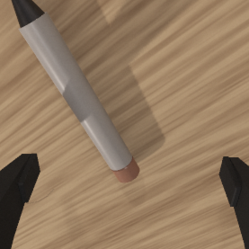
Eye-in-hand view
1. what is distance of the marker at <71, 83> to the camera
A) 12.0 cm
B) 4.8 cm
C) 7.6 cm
A) 12.0 cm
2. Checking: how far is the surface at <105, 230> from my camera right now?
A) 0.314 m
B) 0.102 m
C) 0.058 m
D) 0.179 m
D) 0.179 m
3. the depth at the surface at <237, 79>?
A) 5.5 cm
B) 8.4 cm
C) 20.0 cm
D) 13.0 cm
D) 13.0 cm
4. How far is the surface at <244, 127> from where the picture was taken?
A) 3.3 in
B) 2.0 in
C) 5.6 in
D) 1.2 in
C) 5.6 in
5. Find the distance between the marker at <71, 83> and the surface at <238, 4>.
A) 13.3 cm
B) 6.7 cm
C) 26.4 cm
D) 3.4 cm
B) 6.7 cm
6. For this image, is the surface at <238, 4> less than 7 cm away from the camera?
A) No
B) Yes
A) No
